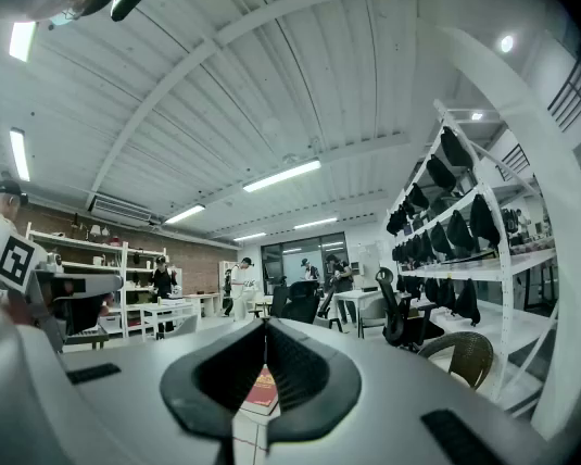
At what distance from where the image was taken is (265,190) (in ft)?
10.83

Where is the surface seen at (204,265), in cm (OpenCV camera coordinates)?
(-282.3, 109.3, 488.1)

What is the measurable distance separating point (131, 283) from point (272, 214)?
3852 mm

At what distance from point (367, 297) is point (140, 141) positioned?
13.002ft

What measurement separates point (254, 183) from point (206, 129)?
0.97m

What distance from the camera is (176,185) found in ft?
8.31

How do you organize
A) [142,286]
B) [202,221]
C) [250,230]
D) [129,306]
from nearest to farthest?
1. [129,306]
2. [142,286]
3. [202,221]
4. [250,230]

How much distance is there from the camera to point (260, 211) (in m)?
4.21

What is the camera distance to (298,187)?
3342 millimetres

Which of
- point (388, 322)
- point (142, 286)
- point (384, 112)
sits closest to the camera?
point (388, 322)

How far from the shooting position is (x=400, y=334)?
4.196 ft

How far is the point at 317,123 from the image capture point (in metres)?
1.85

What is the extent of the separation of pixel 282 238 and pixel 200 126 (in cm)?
378.2

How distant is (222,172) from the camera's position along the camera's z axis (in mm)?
2489

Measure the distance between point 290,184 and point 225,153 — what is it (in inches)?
55.85

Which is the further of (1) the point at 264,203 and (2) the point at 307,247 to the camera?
(2) the point at 307,247

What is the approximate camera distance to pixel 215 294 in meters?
4.62

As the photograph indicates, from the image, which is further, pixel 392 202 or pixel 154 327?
pixel 392 202

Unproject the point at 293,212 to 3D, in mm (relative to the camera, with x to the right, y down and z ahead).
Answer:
(93, -553, 4494)

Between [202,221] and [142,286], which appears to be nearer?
[142,286]

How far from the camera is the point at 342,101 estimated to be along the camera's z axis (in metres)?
1.57

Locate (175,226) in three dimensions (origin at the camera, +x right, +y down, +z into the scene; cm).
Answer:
(-342.5, -21.0, 419.1)

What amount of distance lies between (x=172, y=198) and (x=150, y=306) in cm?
221.2
